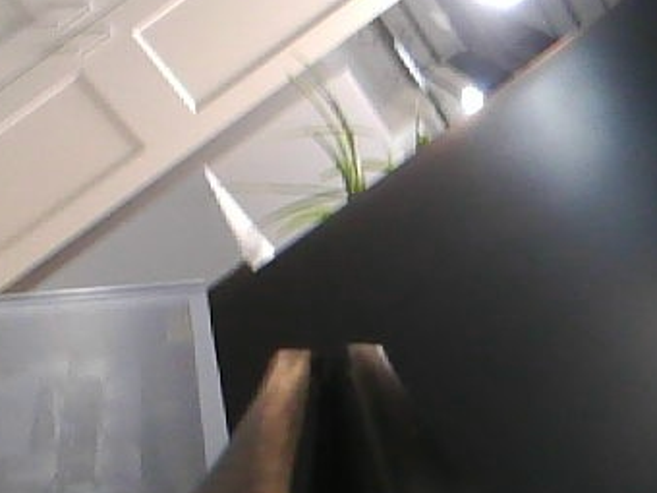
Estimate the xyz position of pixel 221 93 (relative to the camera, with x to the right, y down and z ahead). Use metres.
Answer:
(-0.333, -0.473, 2.933)

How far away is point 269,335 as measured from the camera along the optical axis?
809mm

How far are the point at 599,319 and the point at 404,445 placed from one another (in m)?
0.561

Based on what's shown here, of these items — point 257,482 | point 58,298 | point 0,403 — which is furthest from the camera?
point 58,298

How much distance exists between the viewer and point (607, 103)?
34.02 inches

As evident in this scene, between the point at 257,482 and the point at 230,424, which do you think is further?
the point at 230,424

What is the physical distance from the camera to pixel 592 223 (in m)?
0.731

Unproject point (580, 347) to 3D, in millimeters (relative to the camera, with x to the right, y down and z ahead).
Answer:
(157, 62, 607)

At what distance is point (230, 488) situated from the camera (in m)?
0.083

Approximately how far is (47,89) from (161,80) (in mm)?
332

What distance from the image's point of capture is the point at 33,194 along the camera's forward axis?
2917 millimetres

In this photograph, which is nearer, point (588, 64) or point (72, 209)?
point (588, 64)

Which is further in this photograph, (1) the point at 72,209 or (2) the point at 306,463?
(1) the point at 72,209

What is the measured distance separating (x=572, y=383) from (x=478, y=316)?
91mm

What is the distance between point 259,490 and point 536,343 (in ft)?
1.821

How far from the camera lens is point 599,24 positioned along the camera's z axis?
89.6cm

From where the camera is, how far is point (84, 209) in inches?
117.45

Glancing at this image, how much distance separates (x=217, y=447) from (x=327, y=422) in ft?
1.749

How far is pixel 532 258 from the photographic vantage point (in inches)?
27.72

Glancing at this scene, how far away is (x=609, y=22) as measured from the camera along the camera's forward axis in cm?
95.0

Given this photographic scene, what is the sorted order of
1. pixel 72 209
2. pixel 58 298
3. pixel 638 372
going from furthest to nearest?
pixel 72 209
pixel 58 298
pixel 638 372

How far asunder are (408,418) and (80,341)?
2.147ft

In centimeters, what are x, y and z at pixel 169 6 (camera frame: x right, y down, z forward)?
(-47.1, -70.8, 277.4)
